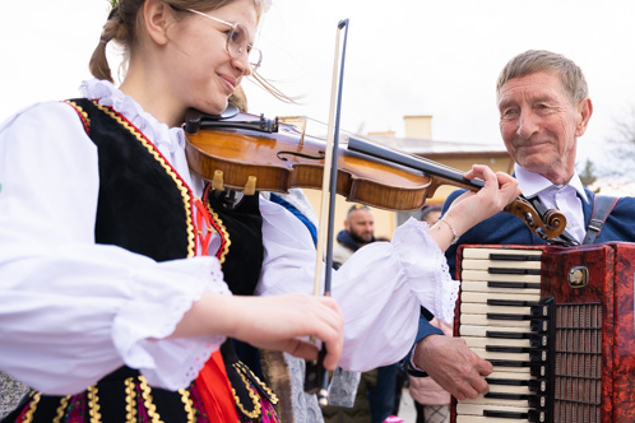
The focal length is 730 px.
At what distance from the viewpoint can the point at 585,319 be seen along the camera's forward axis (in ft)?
6.59

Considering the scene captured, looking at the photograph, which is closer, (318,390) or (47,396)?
(318,390)

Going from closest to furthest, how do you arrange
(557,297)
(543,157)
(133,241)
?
1. (133,241)
2. (557,297)
3. (543,157)

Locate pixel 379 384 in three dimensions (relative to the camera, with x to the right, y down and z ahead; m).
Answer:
(0.46, 1.28, 5.32)

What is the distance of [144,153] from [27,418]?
54cm

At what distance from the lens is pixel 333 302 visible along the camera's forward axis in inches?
48.8

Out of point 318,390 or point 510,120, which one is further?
point 510,120

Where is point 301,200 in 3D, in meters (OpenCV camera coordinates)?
(-0.05, -0.03, 2.50)

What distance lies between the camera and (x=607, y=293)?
1949 mm

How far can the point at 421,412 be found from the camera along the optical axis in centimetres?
540

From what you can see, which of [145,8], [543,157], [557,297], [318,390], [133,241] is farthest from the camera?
[543,157]

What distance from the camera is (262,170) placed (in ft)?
5.90

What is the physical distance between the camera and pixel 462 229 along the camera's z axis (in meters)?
1.94

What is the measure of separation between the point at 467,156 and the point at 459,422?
17.7 meters

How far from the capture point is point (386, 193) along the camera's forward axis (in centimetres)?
200

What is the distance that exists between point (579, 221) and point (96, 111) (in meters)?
1.71

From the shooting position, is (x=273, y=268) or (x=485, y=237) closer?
(x=273, y=268)

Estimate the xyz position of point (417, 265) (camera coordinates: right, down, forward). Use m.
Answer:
(0.24, 0.13, 1.73)

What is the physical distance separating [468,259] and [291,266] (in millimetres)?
662

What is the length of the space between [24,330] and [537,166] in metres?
1.90

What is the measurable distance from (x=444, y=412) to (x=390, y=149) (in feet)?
11.0

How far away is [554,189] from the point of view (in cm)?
255

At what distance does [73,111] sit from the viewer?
1.44m
